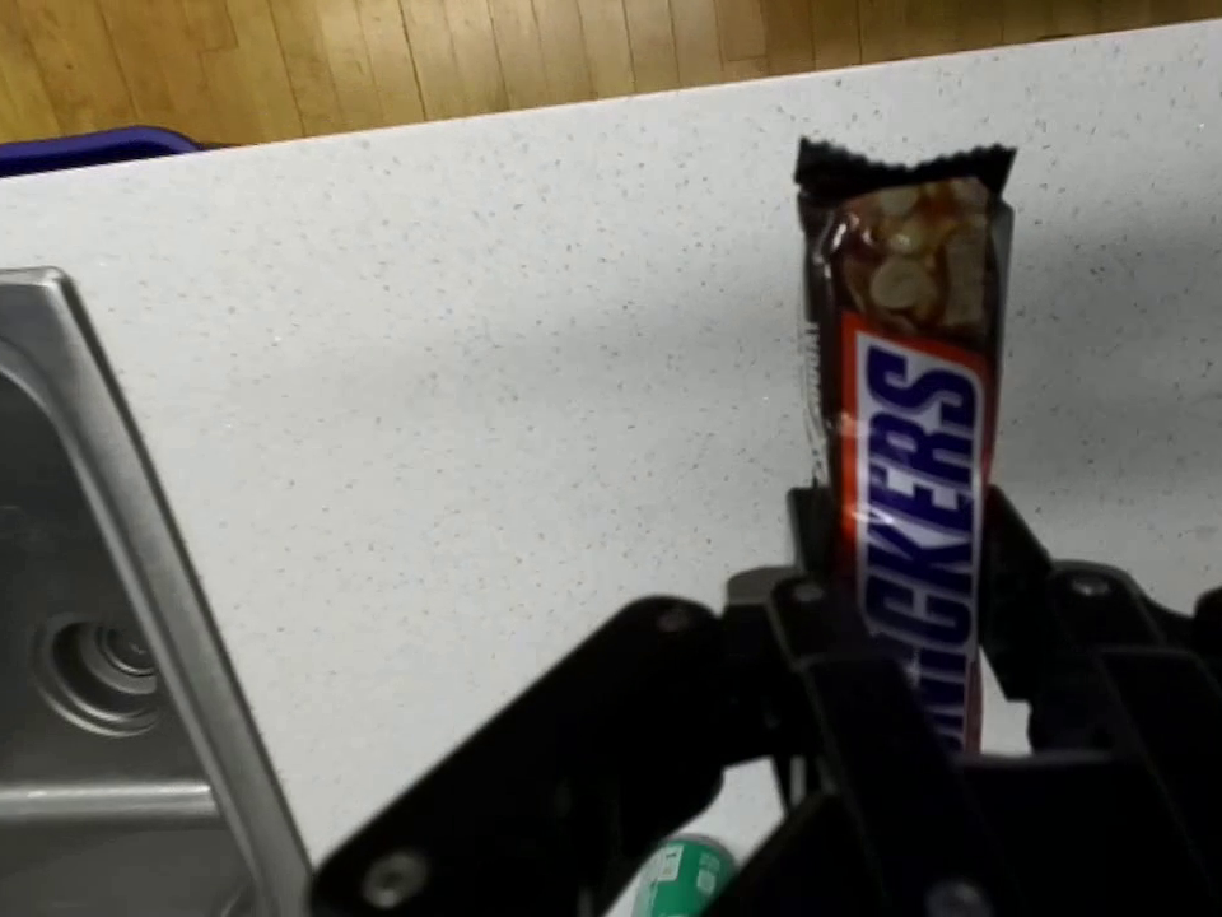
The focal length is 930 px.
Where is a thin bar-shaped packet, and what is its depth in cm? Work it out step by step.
Location: (908, 224)
Edges: (812, 442), (992, 448)
Apparent size = √((992 - 812)² + (448 - 442)²) = 180 px
Physical size ≈ 2.8 cm
Distance = focal length · physical size / apparent size = 930 · 2.8 / 180 = 14.5 cm
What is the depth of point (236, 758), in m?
0.569
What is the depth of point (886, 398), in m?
0.140
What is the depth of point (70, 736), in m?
0.750
